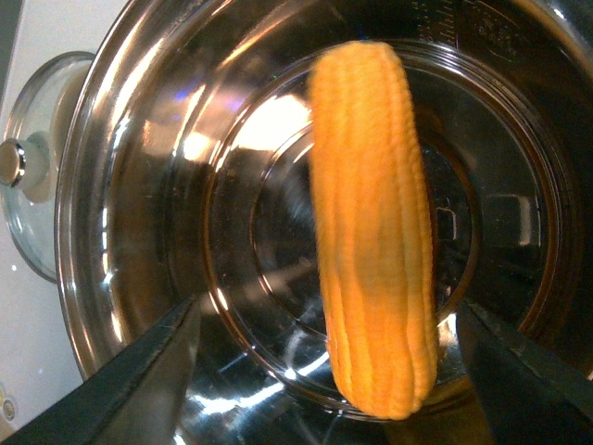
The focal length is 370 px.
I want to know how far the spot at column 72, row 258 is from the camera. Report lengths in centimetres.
I'd estimate 18.1 centimetres.
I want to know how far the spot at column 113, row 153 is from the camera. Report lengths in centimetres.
I'd estimate 18.3 centimetres.
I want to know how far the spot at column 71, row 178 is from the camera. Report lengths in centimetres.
I'd estimate 17.5 centimetres.
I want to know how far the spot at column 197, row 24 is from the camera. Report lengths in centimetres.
I'd estimate 16.5 centimetres.
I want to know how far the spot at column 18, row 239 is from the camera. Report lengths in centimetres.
I'd estimate 39.5 centimetres.
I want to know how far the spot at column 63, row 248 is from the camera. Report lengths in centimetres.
I'd estimate 17.9 centimetres.
